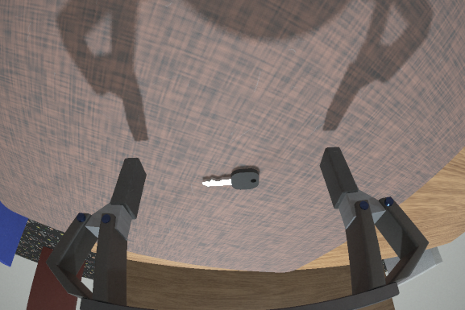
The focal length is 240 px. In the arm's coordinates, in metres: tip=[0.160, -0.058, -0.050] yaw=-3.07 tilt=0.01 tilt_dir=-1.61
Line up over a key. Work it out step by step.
Key: at (237, 179)
Going straight down, the gripper lands at: (231, 143)
Gap right in the picture ≈ 0.002 m
Gap up in the picture ≈ -0.030 m
Picture right, in the arm's axes = (cos(yaw), sin(yaw)) = (cos(-3.07), sin(-3.07)) = (-0.997, -0.072)
Picture up, in the arm's axes = (-sin(yaw), cos(yaw)) = (0.072, -0.997)
Move = gap right · picture right + gap up · picture up = 0.002 · (-0.997, -0.072) + (-0.030) · (0.072, -0.997) = (-0.004, 0.030) m
New position = tip + move = (0.160, -0.058) + (-0.004, 0.030) = (0.156, -0.028) m
Length of the move = √((-0.004)² + 0.030²) = 0.030 m
Already lined up (within 0.02 m)? 0.030 ≥ 0.02, so no
